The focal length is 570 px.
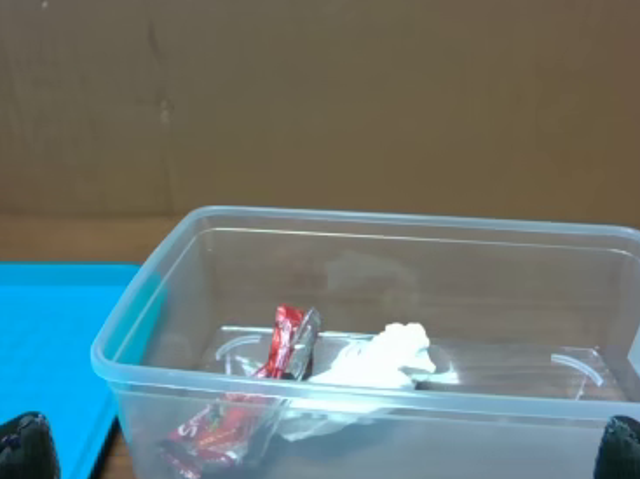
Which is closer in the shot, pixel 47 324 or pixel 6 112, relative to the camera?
pixel 47 324

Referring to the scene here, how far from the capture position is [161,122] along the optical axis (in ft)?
1.962

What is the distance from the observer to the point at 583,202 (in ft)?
2.097

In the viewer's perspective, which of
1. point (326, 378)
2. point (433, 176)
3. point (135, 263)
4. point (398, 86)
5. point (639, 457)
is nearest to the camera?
point (639, 457)

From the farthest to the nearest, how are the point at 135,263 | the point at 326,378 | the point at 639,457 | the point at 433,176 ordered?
the point at 433,176
the point at 135,263
the point at 326,378
the point at 639,457

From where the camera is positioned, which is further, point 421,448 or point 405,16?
point 405,16

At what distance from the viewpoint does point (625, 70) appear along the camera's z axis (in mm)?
573

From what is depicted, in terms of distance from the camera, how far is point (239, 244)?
1.353ft

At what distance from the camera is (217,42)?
56.2cm

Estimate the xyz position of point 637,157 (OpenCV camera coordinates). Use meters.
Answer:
(0.348, -0.090, 0.615)

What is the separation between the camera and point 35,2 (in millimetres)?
545

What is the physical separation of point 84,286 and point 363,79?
1.096 ft

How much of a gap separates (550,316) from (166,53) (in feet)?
1.420

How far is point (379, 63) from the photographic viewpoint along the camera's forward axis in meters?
0.571

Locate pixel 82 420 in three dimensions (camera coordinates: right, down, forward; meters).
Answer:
(-0.148, 0.113, 0.353)

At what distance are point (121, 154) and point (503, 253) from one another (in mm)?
418

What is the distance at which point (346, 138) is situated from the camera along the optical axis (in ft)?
1.986

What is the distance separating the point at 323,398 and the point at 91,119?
472mm

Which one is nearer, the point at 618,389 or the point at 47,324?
the point at 618,389

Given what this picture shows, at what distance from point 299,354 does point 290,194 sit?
0.298 meters

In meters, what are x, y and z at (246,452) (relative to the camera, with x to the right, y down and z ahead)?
(-0.035, 0.103, 0.273)

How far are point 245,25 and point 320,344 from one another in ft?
1.068

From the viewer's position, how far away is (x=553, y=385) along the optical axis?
38.9cm
